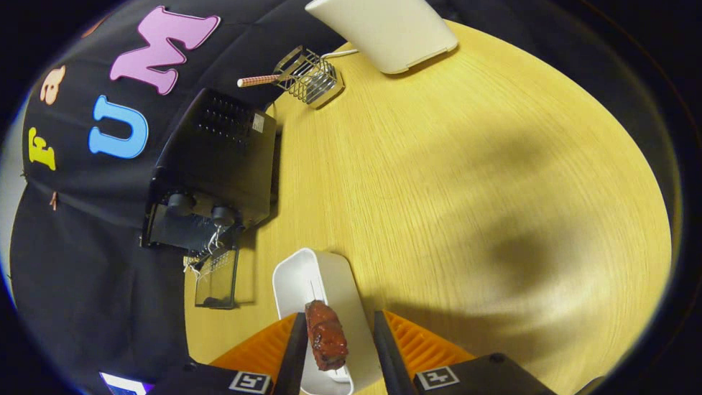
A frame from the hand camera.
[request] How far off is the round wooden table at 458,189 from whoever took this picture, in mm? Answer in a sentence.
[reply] The round wooden table at 458,189 is at a depth of 179 millimetres.
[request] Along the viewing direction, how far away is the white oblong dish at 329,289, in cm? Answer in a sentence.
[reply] The white oblong dish at 329,289 appears at a camera distance of 17.5 centimetres.
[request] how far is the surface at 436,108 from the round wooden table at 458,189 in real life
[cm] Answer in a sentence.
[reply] The round wooden table at 458,189 and the surface at 436,108 sit about 10.8 centimetres from each other.
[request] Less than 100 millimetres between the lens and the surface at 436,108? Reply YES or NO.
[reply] NO
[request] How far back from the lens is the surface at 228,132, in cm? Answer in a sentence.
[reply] The camera is separated from the surface at 228,132 by 33.4 centimetres.
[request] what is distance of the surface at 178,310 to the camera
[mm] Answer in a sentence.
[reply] The range from the camera to the surface at 178,310 is 877 millimetres.
